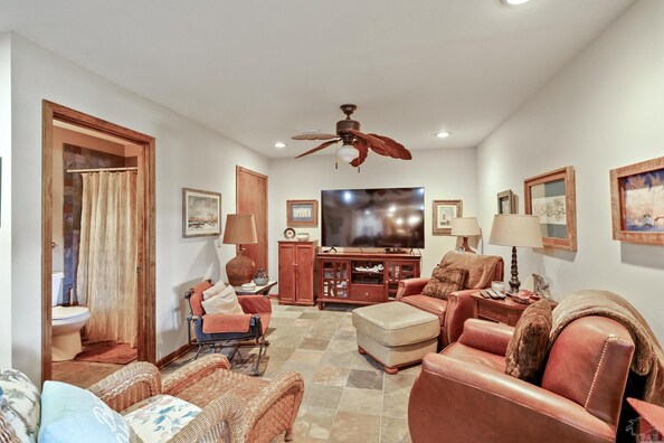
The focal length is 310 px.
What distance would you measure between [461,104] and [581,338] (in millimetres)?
2254

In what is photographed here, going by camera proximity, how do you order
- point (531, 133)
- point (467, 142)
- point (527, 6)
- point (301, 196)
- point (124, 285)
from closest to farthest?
point (527, 6) → point (531, 133) → point (124, 285) → point (467, 142) → point (301, 196)

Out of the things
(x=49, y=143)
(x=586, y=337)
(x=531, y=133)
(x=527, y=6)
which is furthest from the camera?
(x=531, y=133)

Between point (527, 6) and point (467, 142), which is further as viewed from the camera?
point (467, 142)

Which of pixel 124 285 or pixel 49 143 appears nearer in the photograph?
pixel 49 143

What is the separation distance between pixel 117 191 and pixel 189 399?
2622mm

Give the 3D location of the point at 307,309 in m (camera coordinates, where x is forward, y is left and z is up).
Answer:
(4.62, 0.36, -1.32)

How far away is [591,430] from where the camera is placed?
1140 millimetres

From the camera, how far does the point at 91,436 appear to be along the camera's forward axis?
2.95 feet

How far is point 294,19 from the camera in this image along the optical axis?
161cm

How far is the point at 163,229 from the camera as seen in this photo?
2881 mm

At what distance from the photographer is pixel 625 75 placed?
1.58m

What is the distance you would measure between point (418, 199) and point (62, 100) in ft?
13.4

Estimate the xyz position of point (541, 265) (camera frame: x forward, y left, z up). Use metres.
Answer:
(2.59, -1.77, -0.37)

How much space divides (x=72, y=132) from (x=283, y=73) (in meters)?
2.79

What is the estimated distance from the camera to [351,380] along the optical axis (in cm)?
257

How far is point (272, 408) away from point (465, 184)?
4107 mm

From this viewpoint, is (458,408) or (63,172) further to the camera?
(63,172)

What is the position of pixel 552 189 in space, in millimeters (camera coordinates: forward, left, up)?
(2328, -1679, 243)

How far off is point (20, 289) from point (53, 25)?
1479 mm

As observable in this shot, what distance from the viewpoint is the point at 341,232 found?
16.0 ft

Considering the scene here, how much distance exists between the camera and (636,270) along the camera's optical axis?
1525 mm

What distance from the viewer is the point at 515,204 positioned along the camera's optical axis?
3053mm
